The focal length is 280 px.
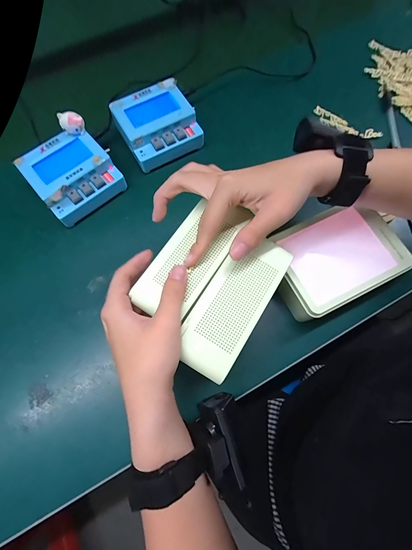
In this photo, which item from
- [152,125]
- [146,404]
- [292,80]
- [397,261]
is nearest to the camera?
[146,404]

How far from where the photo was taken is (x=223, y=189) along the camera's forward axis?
231 millimetres

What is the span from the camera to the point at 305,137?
282 mm

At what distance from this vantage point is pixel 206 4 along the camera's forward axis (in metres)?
0.516

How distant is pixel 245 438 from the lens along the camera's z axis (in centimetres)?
46.9

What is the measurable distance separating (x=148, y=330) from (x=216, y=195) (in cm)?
12.5

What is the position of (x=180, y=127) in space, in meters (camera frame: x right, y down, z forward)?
(-0.036, -0.208, 0.390)

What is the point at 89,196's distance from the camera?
36.4cm

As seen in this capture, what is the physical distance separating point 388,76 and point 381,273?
0.379 metres

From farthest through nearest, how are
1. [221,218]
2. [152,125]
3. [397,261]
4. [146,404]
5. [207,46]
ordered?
1. [207,46]
2. [152,125]
3. [397,261]
4. [221,218]
5. [146,404]

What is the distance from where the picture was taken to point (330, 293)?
30.0 cm

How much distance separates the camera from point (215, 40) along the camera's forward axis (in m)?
0.555

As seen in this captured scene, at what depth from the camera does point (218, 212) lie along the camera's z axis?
0.770 feet

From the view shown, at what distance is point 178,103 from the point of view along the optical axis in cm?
39.3

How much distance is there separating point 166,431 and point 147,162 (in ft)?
1.088

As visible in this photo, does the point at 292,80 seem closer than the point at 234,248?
No

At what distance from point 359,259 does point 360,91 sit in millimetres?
330

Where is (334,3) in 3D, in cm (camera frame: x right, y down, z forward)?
(36.1, -76.0, 77.5)

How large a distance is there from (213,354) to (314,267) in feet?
0.513

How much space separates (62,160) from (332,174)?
331mm

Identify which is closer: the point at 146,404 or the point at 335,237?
the point at 146,404

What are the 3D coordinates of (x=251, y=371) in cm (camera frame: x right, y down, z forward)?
(5.5, 11.7, 33.4)

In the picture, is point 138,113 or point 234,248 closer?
point 234,248
